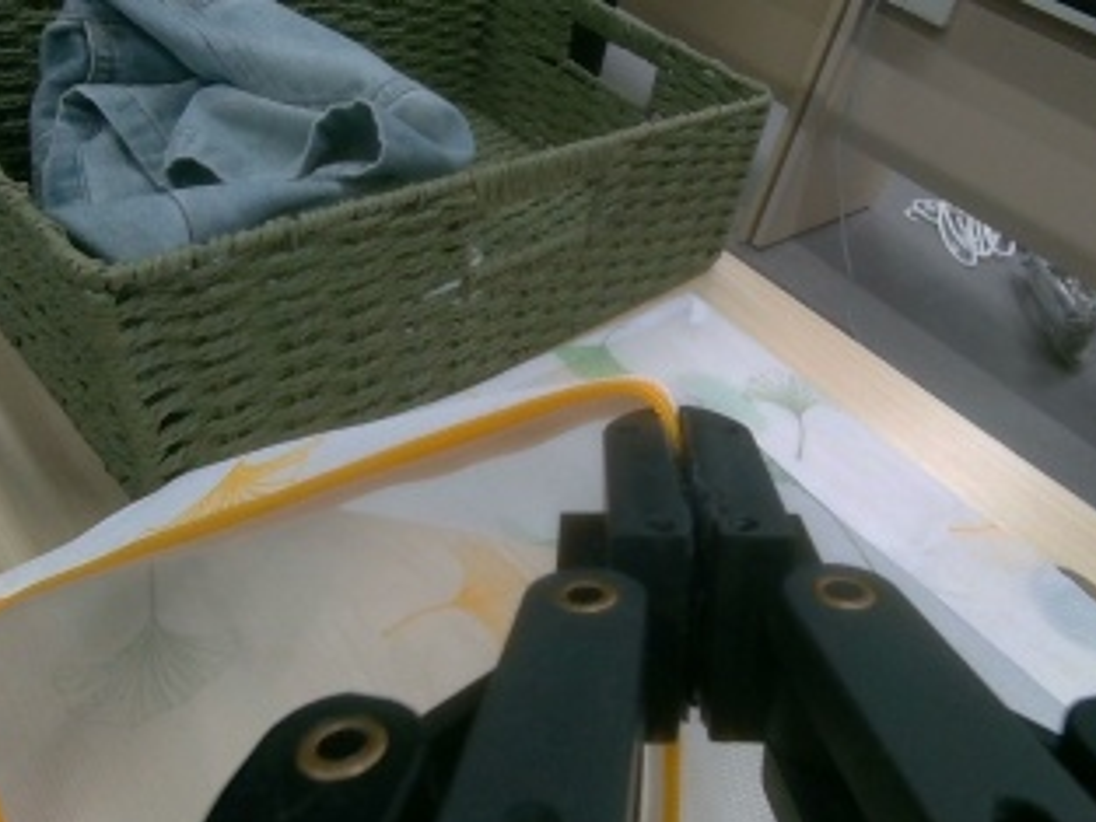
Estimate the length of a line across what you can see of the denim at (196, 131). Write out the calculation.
Actual size ≈ 20.6 cm
Edge pixels: (33, 131), (467, 131)
Apparent size = 467 − 33 = 434 px
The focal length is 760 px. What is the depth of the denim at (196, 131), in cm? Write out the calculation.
Distance from the camera = focal length × actual size ÷ apparent size = 760 × 20.6 ÷ 434 = 36.1 cm
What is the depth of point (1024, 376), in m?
1.771
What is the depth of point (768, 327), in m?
0.484
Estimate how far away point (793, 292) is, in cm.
179.8
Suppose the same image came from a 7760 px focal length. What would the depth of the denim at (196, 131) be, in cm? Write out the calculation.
Distance from the camera = focal length × actual size ÷ apparent size = 7760 × 20.6 ÷ 434 = 368.3 cm
